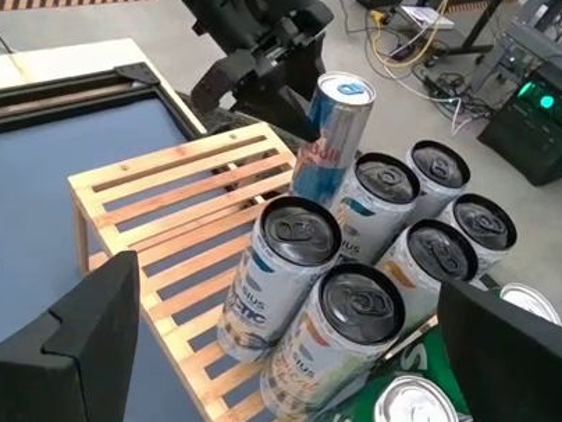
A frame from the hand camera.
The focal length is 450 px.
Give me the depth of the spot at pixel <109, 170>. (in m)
0.47 m
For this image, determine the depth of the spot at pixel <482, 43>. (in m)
3.23 m
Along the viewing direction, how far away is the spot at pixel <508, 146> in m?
2.56 m
